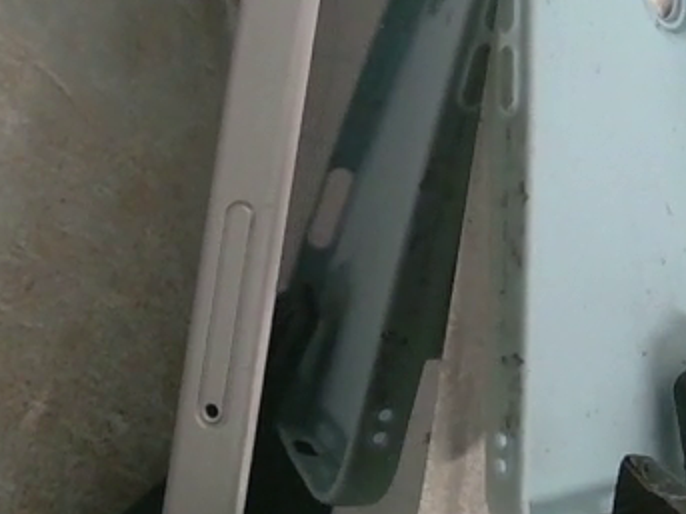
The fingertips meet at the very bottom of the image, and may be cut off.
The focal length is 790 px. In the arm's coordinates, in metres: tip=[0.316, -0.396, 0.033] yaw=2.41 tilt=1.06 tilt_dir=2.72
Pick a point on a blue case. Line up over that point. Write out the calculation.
Blue case: pixel (629, 149)
Where the gripper would land: (343, 478)
Gap right in the picture ≈ 0.090 m
Gap up in the picture ≈ 0.035 m
Picture right, in the arm's axes = (cos(yaw), sin(yaw)) = (cos(2.41), sin(2.41)) = (-0.744, 0.668)
Picture up, in the arm's axes = (-sin(yaw), cos(yaw)) = (-0.668, -0.744)
Move = gap right × picture right + gap up × picture up = 0.090 × (-0.744, 0.668) + 0.035 × (-0.668, -0.744) = (-0.090, 0.034) m
Goal = tip + move = (0.316, -0.396) + (-0.090, 0.034) = (0.226, -0.362) m
Length of the move = √((-0.090)² + 0.034²) = 0.096 m
Already lined up (within 0.02 m)? 0.096 ≥ 0.02, so no
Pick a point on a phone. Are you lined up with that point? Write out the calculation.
Phone: pixel (253, 269)
Where the gripper would land: (343, 478)
Gap right in the picture ≈ -0.022 m
Gap up in the picture ≈ 0.034 m
Picture right, in the arm's axes = (cos(yaw), sin(yaw)) = (cos(2.41), sin(2.41)) = (-0.744, 0.668)
Picture up, in the arm's axes = (-sin(yaw), cos(yaw)) = (-0.668, -0.744)
Move = gap right × picture right + gap up × picture up = -0.022 × (-0.744, 0.668) + 0.034 × (-0.668, -0.744) = (-0.006, -0.040) m
Goal = tip + move = (0.316, -0.396) + (-0.006, -0.040) = (0.310, -0.436) m
Length of the move = √((-0.006)² + (-0.040)²) = 0.040 m
Lined up (within 0.02 m)? 0.040 ≥ 0.02, so no
